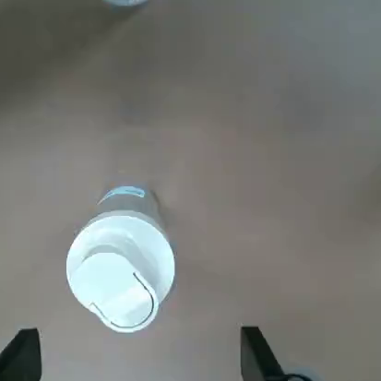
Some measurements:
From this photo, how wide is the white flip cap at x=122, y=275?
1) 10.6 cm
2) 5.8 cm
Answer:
2) 5.8 cm
